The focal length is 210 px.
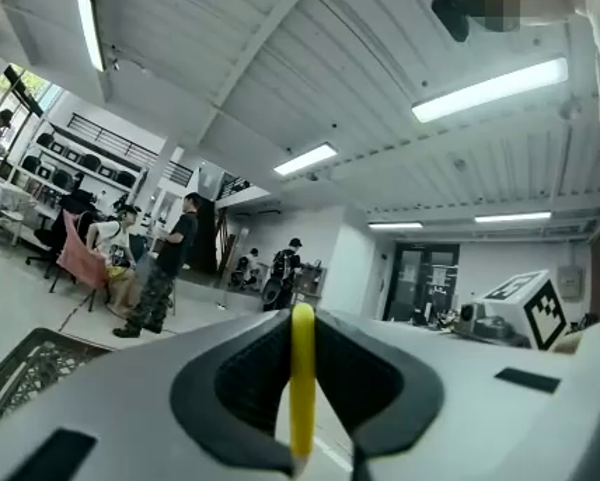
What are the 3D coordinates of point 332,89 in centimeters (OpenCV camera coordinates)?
(33.8, -151.7, 178.1)

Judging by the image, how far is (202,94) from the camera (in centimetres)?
221.1

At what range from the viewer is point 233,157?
12.632 ft

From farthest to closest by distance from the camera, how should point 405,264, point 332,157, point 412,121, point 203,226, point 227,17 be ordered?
point 203,226 > point 405,264 > point 332,157 > point 412,121 > point 227,17

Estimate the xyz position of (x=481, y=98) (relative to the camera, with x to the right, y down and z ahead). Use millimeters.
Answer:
(1306, -952, 1007)

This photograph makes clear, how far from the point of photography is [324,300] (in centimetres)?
440.2

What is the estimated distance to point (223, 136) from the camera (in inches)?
124.37

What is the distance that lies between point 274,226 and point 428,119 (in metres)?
4.915

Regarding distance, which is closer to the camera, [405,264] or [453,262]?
[453,262]

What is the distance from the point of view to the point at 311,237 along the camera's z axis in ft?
16.302

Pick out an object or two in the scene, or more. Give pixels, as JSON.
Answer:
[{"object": "yellow brush", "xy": [302, 400]}]

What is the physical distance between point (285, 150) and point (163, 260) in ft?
7.455

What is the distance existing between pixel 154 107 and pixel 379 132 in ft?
11.511

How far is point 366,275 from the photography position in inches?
201.40

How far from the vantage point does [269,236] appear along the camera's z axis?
5943mm

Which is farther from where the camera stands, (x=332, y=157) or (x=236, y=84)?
(x=332, y=157)

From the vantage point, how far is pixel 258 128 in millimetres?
2763

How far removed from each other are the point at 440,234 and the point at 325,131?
13.641 ft
